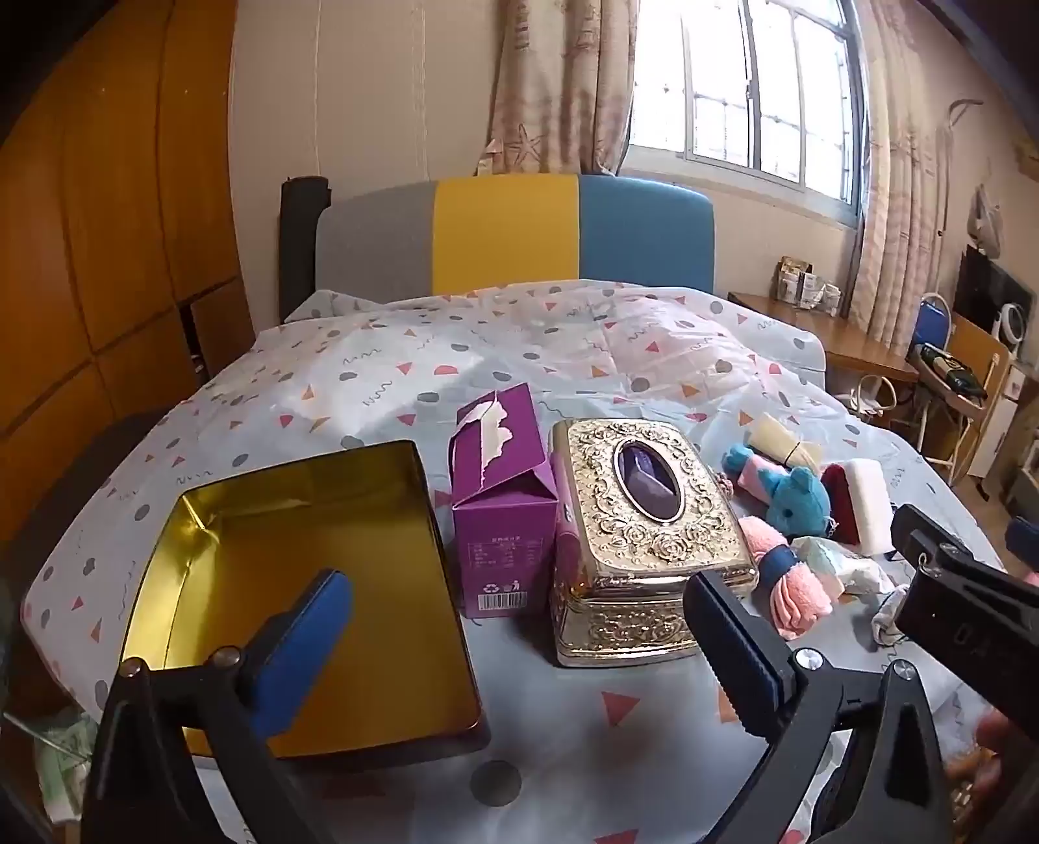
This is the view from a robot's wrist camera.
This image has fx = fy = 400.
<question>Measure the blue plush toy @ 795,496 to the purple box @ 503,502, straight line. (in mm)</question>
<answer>291 mm</answer>
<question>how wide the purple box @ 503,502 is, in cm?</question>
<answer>5.8 cm</answer>
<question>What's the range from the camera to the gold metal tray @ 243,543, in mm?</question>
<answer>326 mm</answer>
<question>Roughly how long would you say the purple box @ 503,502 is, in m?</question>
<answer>0.160 m</answer>
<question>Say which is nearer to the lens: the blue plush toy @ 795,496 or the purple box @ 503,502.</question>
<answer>The purple box</answer>
